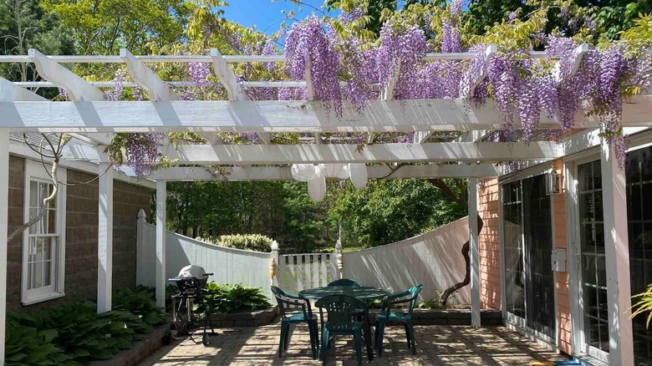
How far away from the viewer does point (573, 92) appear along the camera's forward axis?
406 cm

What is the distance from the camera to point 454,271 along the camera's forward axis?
971 cm

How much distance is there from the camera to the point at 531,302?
7.39 metres

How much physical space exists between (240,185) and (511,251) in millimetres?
9953

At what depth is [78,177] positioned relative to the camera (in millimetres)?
7812

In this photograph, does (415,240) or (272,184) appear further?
(272,184)

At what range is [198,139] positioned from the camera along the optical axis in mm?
7156

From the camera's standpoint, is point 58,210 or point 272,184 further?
point 272,184

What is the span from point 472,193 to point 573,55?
4495mm

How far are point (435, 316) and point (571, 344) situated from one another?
2709 mm

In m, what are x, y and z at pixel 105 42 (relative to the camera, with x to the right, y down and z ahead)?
(-6.85, -4.38, 18.67)

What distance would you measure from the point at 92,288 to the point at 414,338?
4525 millimetres

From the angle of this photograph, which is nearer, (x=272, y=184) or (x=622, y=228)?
(x=622, y=228)

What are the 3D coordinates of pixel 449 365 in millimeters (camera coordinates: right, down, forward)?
(1243, 1842, 6051)

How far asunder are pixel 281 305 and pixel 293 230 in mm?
12398

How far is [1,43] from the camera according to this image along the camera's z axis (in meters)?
16.9

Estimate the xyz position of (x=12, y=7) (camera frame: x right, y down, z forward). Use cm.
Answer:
(-899, -502, 1719)

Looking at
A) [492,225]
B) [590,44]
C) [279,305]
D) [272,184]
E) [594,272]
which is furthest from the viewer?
[272,184]

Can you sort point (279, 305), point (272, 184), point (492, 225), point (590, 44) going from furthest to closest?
point (272, 184), point (492, 225), point (279, 305), point (590, 44)

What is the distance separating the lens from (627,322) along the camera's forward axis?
173 inches

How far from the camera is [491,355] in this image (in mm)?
6469

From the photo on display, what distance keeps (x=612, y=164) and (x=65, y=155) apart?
5700mm

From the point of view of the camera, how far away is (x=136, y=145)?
559 centimetres
